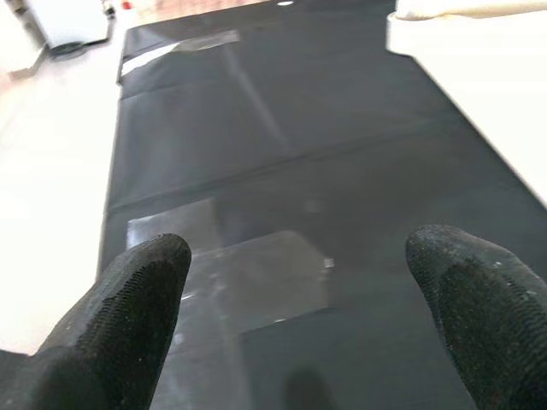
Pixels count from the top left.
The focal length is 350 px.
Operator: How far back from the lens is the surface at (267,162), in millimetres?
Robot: Close to 400 millimetres.
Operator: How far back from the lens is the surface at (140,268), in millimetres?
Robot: Close to 76 millimetres.
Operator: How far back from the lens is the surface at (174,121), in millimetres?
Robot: Close to 495 millimetres.
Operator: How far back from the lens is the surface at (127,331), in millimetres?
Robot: Close to 66 millimetres.
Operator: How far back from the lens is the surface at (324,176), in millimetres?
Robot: Close to 370 millimetres.
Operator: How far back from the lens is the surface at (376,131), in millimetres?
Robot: Close to 410 millimetres.
